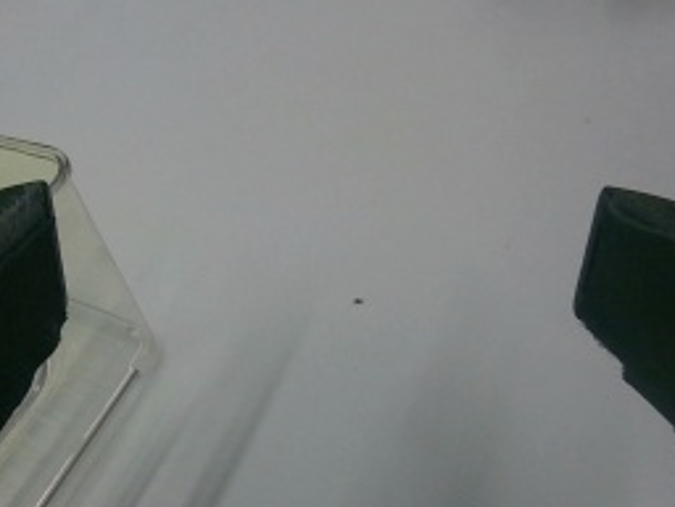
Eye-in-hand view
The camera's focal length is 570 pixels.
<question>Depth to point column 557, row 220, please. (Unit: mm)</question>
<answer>Close to 208 mm.</answer>
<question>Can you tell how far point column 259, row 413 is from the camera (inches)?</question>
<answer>Its depth is about 6.6 in.</answer>
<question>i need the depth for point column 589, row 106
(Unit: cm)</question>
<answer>24.9 cm, roughly.</answer>
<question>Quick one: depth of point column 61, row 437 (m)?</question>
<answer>Approximately 0.165 m.</answer>
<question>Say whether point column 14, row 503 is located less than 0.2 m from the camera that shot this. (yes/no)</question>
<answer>Yes.</answer>
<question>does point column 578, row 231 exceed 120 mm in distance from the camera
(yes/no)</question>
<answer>Yes.</answer>
